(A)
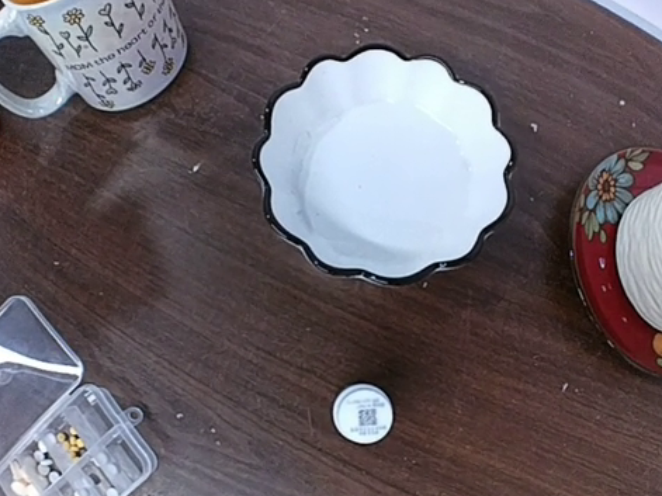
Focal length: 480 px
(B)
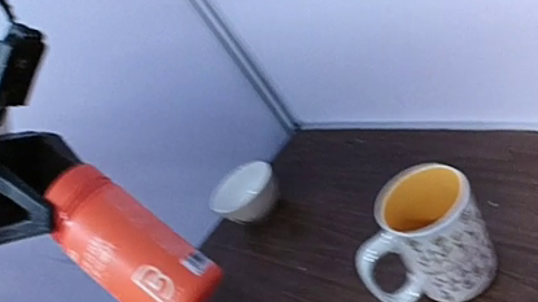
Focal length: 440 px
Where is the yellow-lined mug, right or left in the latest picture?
right
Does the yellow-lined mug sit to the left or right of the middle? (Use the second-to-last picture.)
left
